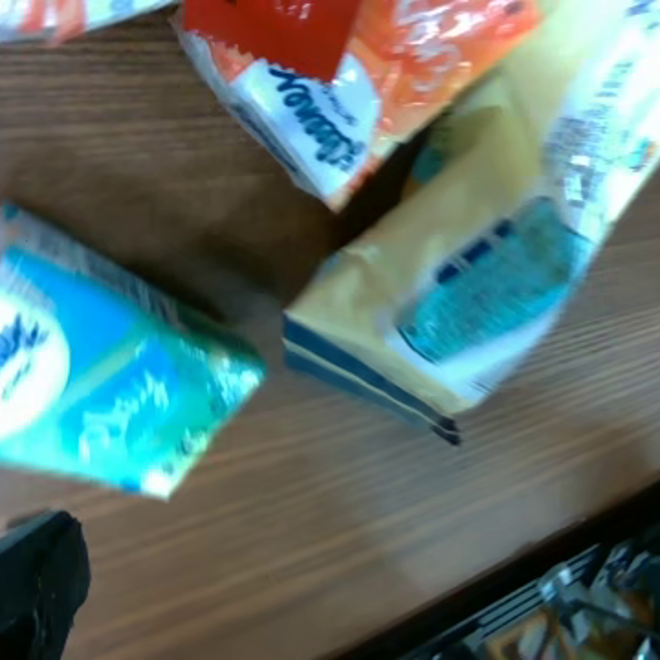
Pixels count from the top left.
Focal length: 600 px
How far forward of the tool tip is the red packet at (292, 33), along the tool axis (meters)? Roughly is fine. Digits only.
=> 0.05
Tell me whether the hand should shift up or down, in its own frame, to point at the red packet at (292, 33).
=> up
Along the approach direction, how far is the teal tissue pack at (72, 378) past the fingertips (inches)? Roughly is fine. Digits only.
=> 2
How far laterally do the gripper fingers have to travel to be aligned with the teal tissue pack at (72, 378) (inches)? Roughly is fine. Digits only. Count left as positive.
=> 3
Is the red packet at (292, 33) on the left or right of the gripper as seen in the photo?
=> left
